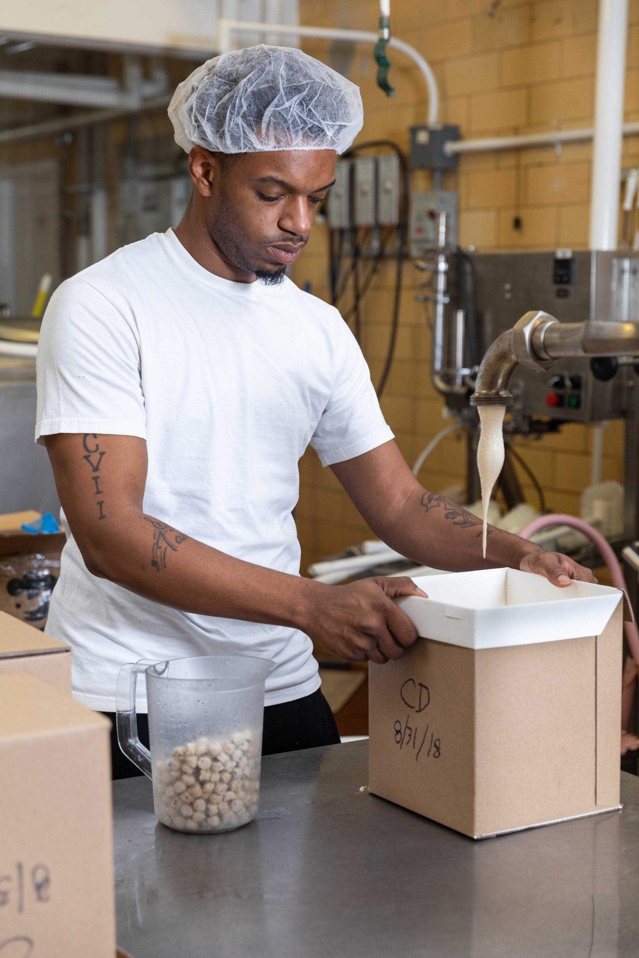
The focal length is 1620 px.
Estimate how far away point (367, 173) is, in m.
4.53
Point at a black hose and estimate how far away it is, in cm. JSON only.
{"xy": [529, 474], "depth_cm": 399.8}
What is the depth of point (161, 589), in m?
1.91
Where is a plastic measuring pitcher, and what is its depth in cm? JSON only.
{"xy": [197, 738], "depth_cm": 173.0}
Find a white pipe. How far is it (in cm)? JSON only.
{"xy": [334, 34], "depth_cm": 409.3}
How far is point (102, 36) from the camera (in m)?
3.54
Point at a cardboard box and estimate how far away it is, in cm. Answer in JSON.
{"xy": [501, 703], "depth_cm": 171.7}
